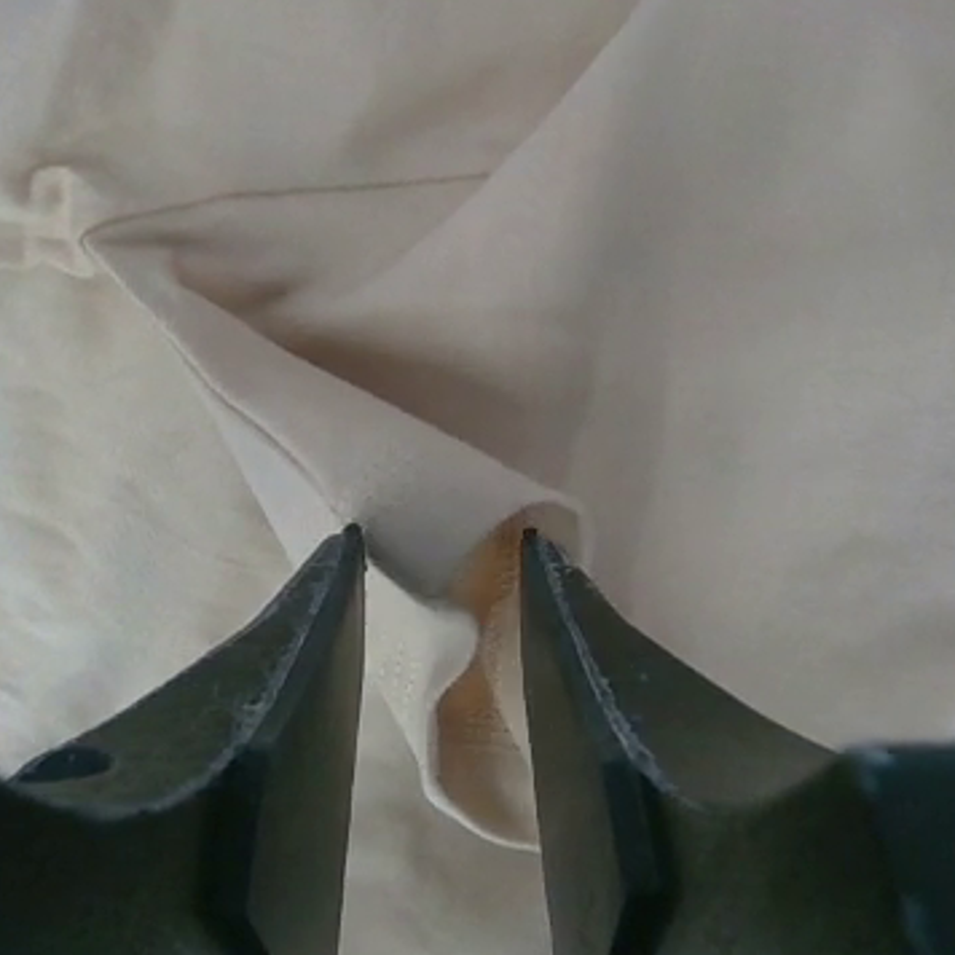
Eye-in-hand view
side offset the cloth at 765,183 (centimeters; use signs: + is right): 6
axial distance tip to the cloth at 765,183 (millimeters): 70
